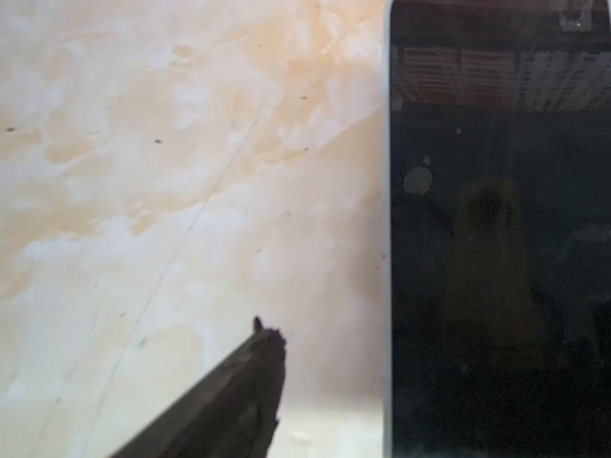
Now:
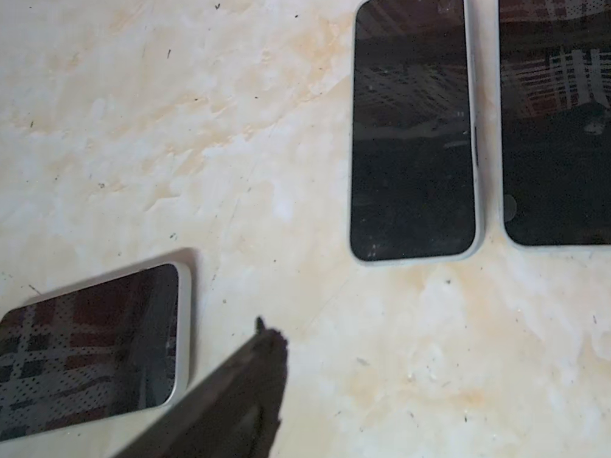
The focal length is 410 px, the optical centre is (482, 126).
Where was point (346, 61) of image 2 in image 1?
[361, 91]
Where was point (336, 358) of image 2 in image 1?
out of view
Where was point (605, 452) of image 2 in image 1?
out of view
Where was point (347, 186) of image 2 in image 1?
[369, 349]
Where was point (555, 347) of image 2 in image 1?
out of view
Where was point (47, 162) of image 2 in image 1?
out of view
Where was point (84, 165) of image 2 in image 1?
out of view
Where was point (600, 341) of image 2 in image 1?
out of view
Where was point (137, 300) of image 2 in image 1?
out of view
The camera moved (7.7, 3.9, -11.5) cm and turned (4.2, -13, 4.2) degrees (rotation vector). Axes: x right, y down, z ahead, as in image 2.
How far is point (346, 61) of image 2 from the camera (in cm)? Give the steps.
Match in image 1: (361, 91)
Lens distortion: small
Without the rotation = (361, 91) rotated by (-4.2, 13, -4.2) degrees = (456, 127)
Disparity in x = 456 - 346 = 110 px
Pixels from centre = 456 - 482 = -26 px
Depth = (focal length * move right - pixels from centre * move ahead) / disparity = (410 * 7.7 - (-26) * (-11.5)) / 110 = (3157 - 299) / 110 = 2858 / 110 = 26.0 cm
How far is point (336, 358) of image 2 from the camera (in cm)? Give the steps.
Match in image 1: out of view, so can't triangulate
Depth ≈ 21.0 cm
